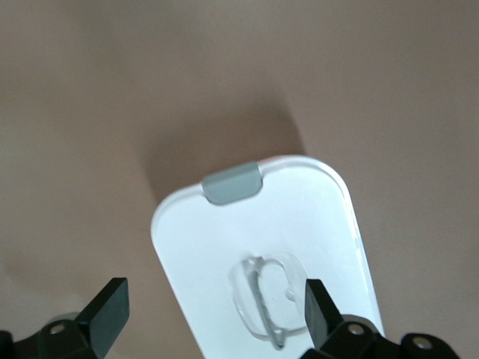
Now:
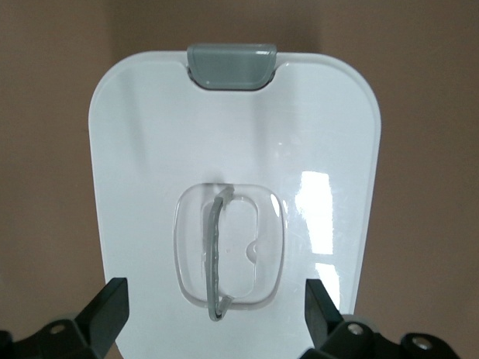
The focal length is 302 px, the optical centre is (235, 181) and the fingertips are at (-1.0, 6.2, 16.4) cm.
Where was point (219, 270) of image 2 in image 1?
[270, 313]
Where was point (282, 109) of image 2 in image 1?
[275, 201]
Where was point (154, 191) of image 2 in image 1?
[210, 275]
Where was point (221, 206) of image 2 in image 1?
[257, 272]
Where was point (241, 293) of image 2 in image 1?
[292, 323]
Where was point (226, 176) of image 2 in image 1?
[254, 252]
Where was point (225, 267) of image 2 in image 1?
[275, 309]
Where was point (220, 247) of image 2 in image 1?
[266, 298]
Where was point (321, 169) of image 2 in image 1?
[315, 229]
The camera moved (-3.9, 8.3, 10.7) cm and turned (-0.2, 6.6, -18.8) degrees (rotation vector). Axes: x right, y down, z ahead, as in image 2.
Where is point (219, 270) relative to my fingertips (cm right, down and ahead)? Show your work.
Same point in image 1: (270, 313)
Lens distortion: small
Without the rotation = (270, 313) rotated by (0.2, -6.6, 18.8) degrees = (192, 311)
Shift in y = 311 − 270 = 41 px
Pixels from centre = 311 − 181 = 130 px
Depth = (focal length × move down − pixels from centre × move ahead) / shift = (302 × 8.3 − 130 × 10.7) / 41 = (2506.6 − 1391) / 41 = 1115.6 / 41 = 27.2 cm
Right of the camera = (x − centre x) × depth / focal length = (219 − 235) × 27.2 / 302 = -1.4 cm
Down from the camera = (y − centre y) × depth / focal length = (270 − 181) × 27.2 / 302 = 8.0 cm
Offset = (right, down, depth) − fingertips = (-1.4, 8.0, 27.2) − (-1.0, 6.2, 16.4) = (-0.4, 1.8, 10.8) cm
Between the fingers? no
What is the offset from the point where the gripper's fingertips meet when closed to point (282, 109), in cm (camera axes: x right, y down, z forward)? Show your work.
Same point in image 1: (275, 201)
Lens distortion: small
Without the rotation = (275, 201) rotated by (0.2, -6.6, 18.8) degrees = (232, 206)
Shift in y = 206 − 109 = 97 px
Pixels from centre = 206 − 181 = 25 px
Depth = (focal length × move down − pixels from centre × move ahead) / shift = (302 × 8.3 − 25 × 10.7) / 97 = (2506.6 − 267.5) / 97 = 2239.1 / 97 = 23.1 cm
Right of the camera = (x − centre x) × depth / focal length = (282 − 235) × 23.1 / 302 = 3.6 cm
Down from the camera = (y − centre y) × depth / focal length = (109 − 181) × 23.1 / 302 = -5.5 cm
Offset = (right, down, depth) − fingertips = (3.6, -5.5, 23.1) − (-1.0, 6.2, 16.4) = (4.6, -11.7, 6.7) cm
Between the fingers? no
